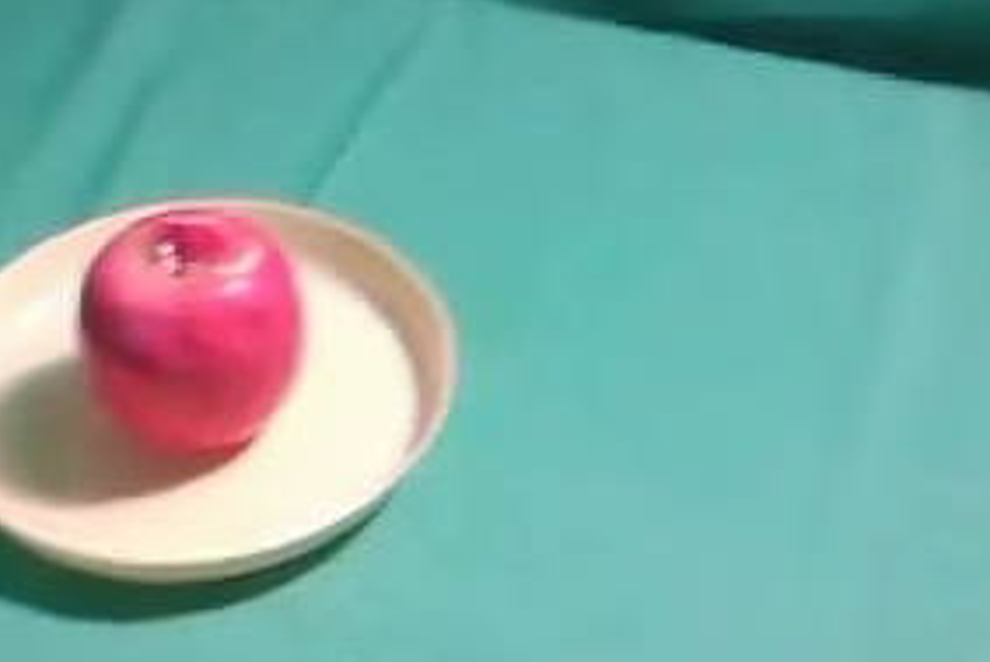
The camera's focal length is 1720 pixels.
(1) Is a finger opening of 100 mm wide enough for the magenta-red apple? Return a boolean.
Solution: true
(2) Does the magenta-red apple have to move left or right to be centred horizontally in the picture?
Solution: right
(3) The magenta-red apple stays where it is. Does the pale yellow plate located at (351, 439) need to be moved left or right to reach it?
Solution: left
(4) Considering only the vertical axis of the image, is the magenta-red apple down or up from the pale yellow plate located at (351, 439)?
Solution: up
